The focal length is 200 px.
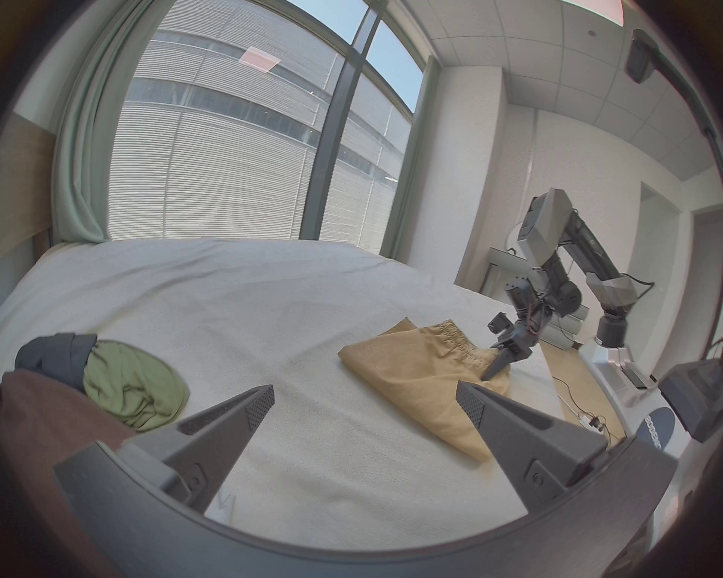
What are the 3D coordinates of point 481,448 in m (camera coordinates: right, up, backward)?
(0.134, -0.176, -0.156)

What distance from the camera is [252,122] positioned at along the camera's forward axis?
0.860m

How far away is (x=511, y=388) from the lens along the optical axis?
301 mm

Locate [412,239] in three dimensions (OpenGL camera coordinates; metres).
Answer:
(0.575, 0.558, -2.119)

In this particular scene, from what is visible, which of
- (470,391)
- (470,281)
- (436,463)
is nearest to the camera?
(470,391)

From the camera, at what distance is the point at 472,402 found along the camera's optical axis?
7.9 cm

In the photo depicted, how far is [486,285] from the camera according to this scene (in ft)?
7.423

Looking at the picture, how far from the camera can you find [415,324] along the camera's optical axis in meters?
0.475

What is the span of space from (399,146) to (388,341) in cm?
232.2

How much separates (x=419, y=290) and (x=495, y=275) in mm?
2028

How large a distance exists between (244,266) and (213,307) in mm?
281

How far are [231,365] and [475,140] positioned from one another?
2.536m

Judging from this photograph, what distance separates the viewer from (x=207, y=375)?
0.194 meters

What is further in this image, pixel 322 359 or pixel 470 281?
pixel 470 281

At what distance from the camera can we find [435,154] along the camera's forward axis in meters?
1.796

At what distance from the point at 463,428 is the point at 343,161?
1.780 meters

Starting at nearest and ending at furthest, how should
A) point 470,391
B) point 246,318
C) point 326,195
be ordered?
point 470,391 < point 246,318 < point 326,195

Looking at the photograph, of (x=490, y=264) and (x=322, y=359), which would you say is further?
(x=490, y=264)

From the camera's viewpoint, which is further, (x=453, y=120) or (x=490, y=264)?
(x=490, y=264)

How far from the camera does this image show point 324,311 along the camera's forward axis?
430 mm

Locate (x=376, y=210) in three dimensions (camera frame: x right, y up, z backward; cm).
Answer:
(16.1, 84.0, -199.7)

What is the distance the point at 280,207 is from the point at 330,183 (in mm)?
410

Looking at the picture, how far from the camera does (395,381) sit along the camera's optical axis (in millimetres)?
237
